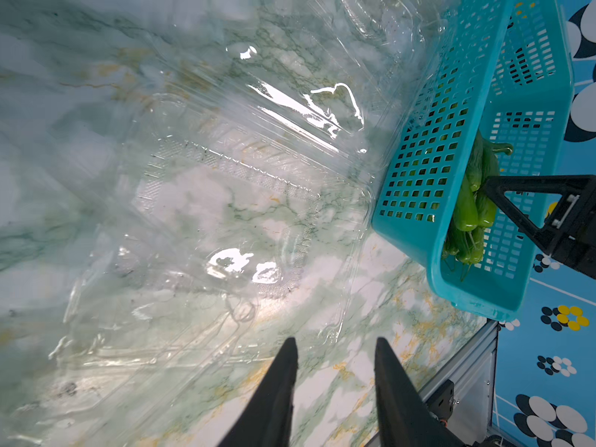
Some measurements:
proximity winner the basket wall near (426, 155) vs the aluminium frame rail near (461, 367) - the basket wall
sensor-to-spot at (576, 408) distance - 17.3 inches
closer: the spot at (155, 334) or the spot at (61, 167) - the spot at (61, 167)
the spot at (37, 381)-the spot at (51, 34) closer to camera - the spot at (51, 34)
